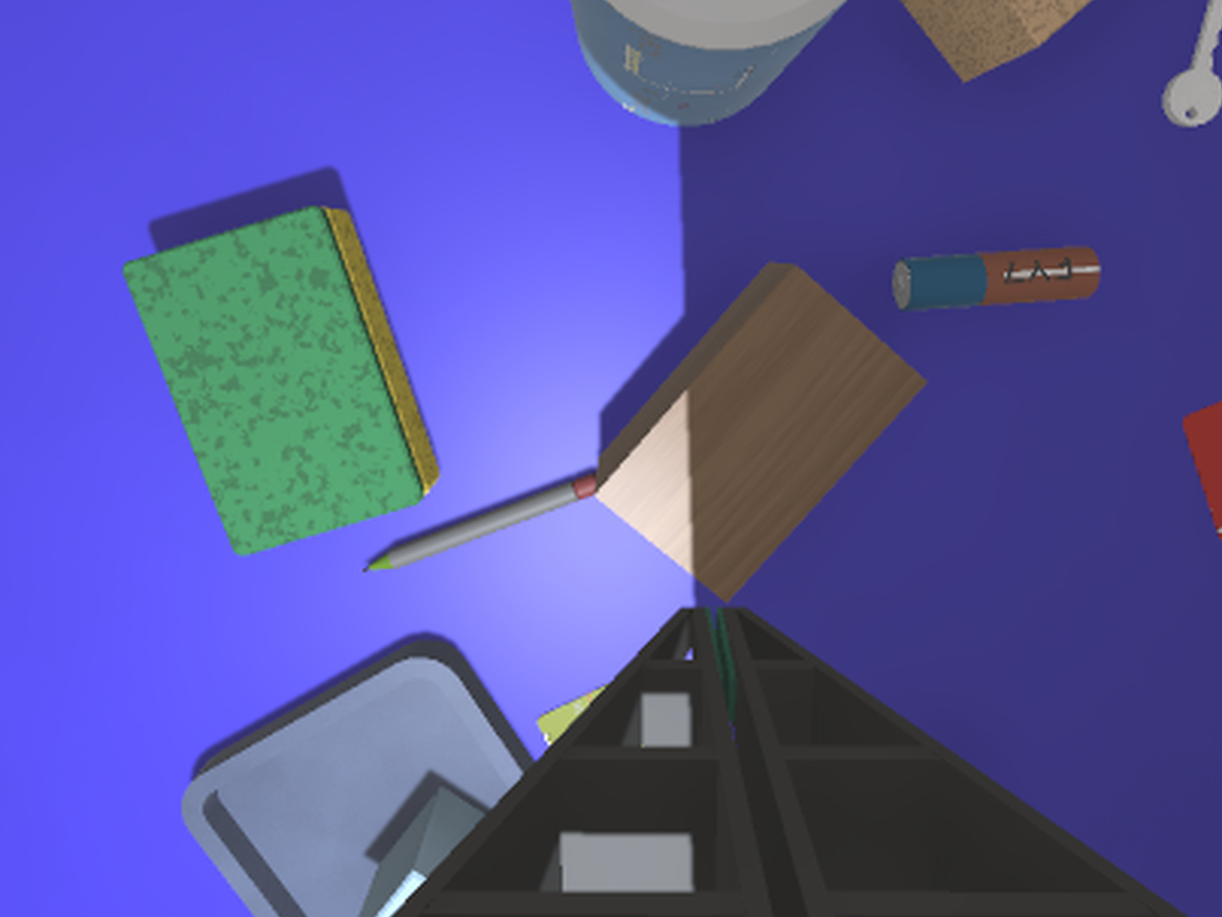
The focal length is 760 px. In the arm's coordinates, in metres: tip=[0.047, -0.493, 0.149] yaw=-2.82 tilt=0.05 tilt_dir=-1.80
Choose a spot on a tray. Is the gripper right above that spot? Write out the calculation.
Tray: at (346, 794)
Going straight down, the gripper lands at: (654, 390)
Gap right in the image ≈ -0.118 m
Gap up in the image ≈ -0.158 m
Image right, in the arm's axes = (cos(yaw), sin(yaw)) = (cos(-2.82), sin(-2.82)) = (-0.949, -0.316)
Image up, in the arm's axes = (-sin(yaw), cos(yaw)) = (0.316, -0.949)
Move = gap right · image right + gap up · image up = -0.118 · (-0.949, -0.316) + (-0.158) · (0.316, -0.949) = (0.062, 0.187) m
Goal = tip + move = (0.047, -0.493) + (0.062, 0.187) = (0.109, -0.306) m
Distance to move = √(0.062² + 0.187²) = 0.197 m
Lined up (within 0.02 m)? 0.197 ≥ 0.02, so no
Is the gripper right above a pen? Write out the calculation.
Pen: at (485, 525)
Going straight down, the gripper lands at: (654, 390)
Gap right in the image ≈ -0.061 m
Gap up in the image ≈ -0.048 m
Image right, in the arm's axes = (cos(yaw), sin(yaw)) = (cos(-2.82), sin(-2.82)) = (-0.949, -0.316)
Image up, in the arm's axes = (-sin(yaw), cos(yaw)) = (0.316, -0.949)
Move = gap right · image right + gap up · image up = -0.061 · (-0.949, -0.316) + (-0.048) · (0.316, -0.949) = (0.043, 0.065) m
Goal = tip + move = (0.047, -0.493) + (0.043, 0.065) = (0.090, -0.428) m
Distance to move = √(0.043² + 0.065²) = 0.078 m
Lined up (within 0.02 m)? 0.078 ≥ 0.02, so no
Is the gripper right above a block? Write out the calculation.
Block: at (754, 428)
Going straight down, the gripper lands at: (654, 390)
Gap right in the image ≈ 0.029 m
Gap up in the image ≈ -0.003 m
Image right, in the arm's axes = (cos(yaw), sin(yaw)) = (cos(-2.82), sin(-2.82)) = (-0.949, -0.316)
Image up, in the arm's axes = (-sin(yaw), cos(yaw)) = (0.316, -0.949)
Move = gap right · image right + gap up · image up = 0.029 · (-0.949, -0.316) + (-0.003) · (0.316, -0.949) = (-0.028, -0.006) m
Goal = tip + move = (0.047, -0.493) + (-0.028, -0.006) = (0.019, -0.499) m
Distance to move = √((-0.028)² + (-0.006)²) = 0.029 m
Lined up (within 0.02 m)? 0.029 ≥ 0.02, so no
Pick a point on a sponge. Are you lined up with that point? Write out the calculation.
Sponge: at (285, 376)
Going straight down, the gripper lands at: (654, 390)
Gap right in the image ≈ -0.120 m
Gap up in the image ≈ 0.009 m
Image right, in the arm's axes = (cos(yaw), sin(yaw)) = (cos(-2.82), sin(-2.82)) = (-0.949, -0.316)
Image up, in the arm's axes = (-sin(yaw), cos(yaw)) = (0.316, -0.949)
Move = gap right · image right + gap up · image up = -0.120 · (-0.949, -0.316) + 0.009 · (0.316, -0.949) = (0.117, 0.029) m
Goal = tip + move = (0.047, -0.493) + (0.117, 0.029) = (0.164, -0.464) m
Distance to move = √(0.117² + 0.029²) = 0.121 m
Lined up (within 0.02 m)? 0.121 ≥ 0.02, so no
